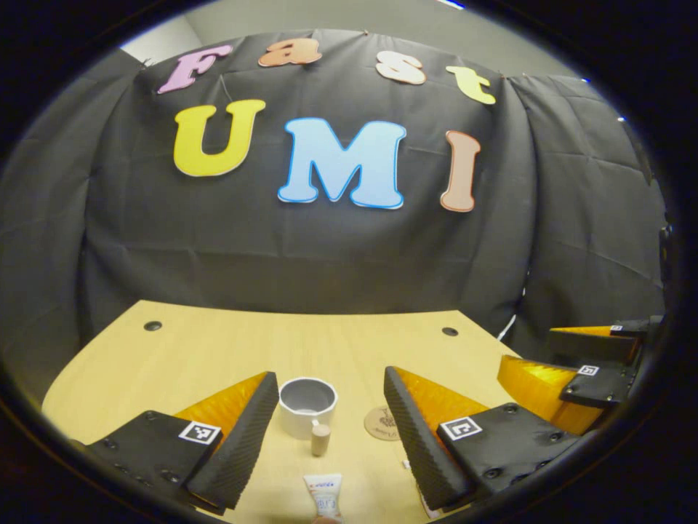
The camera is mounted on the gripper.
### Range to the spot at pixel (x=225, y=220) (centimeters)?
roughly 57.7 centimeters

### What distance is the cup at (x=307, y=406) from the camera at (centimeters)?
roughly 30.1 centimeters

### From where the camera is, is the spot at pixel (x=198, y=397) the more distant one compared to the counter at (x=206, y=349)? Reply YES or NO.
NO

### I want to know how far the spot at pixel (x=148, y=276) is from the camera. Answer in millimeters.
roughly 548 millimeters

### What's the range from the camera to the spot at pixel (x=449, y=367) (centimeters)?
roughly 45.8 centimeters

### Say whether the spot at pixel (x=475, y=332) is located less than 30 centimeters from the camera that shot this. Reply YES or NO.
NO

